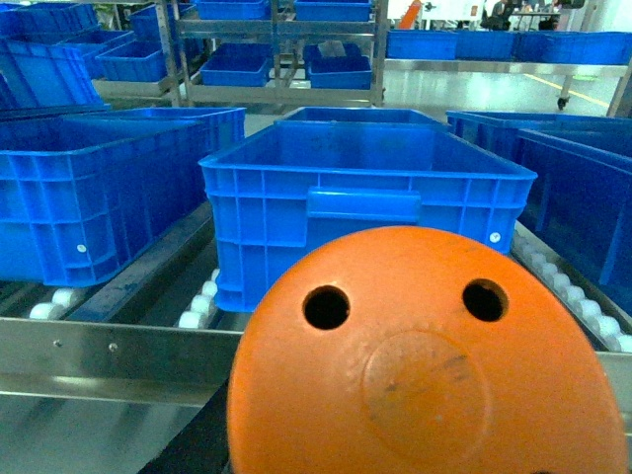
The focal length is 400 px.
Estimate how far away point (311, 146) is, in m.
0.75
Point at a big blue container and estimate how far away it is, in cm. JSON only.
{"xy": [301, 185], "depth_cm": 36.4}
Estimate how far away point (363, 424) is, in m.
0.07
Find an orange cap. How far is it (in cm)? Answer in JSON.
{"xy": [407, 351], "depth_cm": 7.1}
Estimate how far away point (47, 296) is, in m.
0.50
